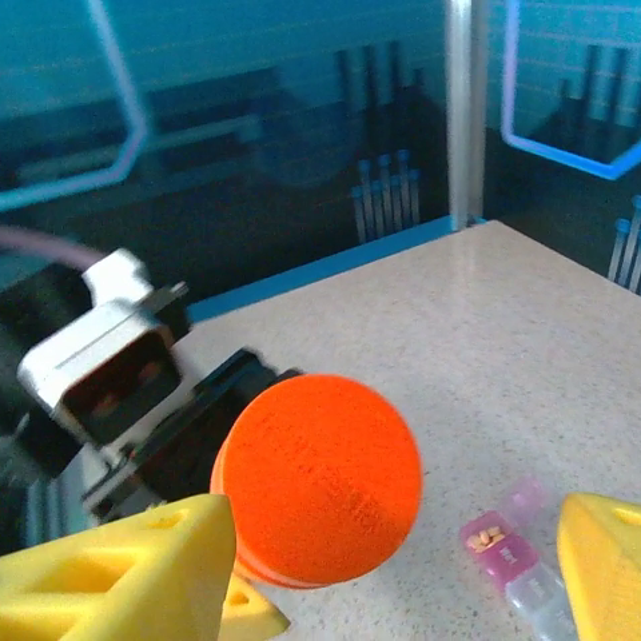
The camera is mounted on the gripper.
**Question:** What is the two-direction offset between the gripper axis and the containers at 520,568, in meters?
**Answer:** 0.099m right; 0.271m down.

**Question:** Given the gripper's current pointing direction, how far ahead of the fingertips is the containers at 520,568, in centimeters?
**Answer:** Approximately 20.8cm.

